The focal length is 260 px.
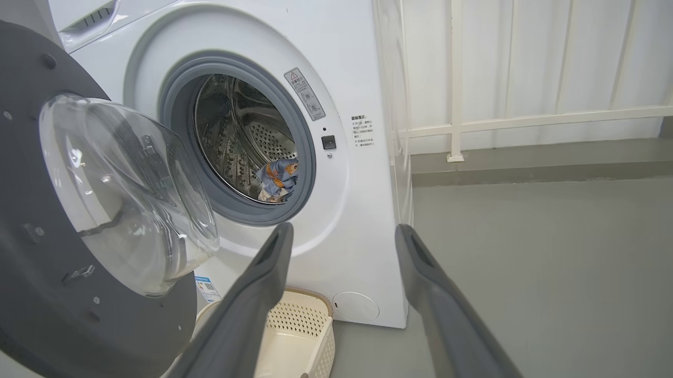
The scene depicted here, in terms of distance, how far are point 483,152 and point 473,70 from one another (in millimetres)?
362

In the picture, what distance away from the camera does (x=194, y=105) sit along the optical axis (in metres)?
0.500

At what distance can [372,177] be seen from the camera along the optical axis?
15.58 inches

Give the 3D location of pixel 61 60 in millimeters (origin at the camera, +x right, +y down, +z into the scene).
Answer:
(-318, -148, 275)

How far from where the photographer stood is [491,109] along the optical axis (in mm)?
1016

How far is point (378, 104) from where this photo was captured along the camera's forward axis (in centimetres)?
34.5

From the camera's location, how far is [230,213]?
0.552 meters

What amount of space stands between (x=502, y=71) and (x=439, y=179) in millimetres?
464

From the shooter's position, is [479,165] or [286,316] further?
[479,165]

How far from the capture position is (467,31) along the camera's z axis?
91.9 centimetres

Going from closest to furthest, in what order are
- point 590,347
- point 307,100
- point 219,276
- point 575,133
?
point 307,100 → point 590,347 → point 219,276 → point 575,133

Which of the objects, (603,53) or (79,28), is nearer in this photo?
(79,28)

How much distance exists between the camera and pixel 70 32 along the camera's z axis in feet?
1.443

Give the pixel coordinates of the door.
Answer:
(62, 251)

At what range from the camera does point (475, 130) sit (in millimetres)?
1015

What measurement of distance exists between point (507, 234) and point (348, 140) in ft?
2.193

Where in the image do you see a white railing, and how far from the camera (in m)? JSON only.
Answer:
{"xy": [527, 121], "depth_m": 0.977}

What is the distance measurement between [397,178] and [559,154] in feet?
3.316

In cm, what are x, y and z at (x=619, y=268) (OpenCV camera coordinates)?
(66.9, 18.7, 58.2)
